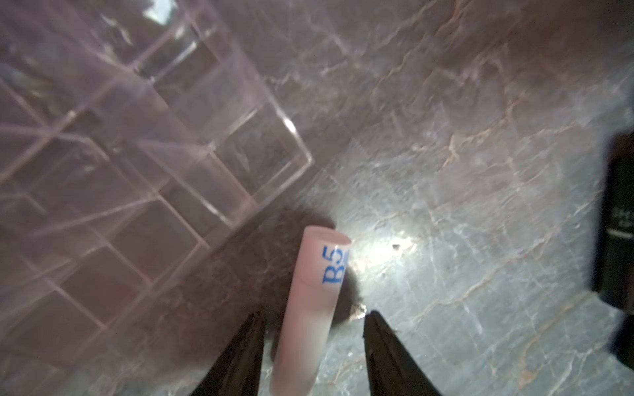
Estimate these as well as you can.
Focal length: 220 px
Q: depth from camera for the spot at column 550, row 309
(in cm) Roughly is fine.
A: Around 12 cm.
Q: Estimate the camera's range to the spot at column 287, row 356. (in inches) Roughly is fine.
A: Around 3 in.
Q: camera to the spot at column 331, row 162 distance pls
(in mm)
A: Around 91 mm.
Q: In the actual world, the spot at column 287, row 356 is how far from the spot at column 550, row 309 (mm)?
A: Around 148 mm.
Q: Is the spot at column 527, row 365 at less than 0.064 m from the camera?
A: No.
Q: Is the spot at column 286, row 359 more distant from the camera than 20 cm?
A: No.
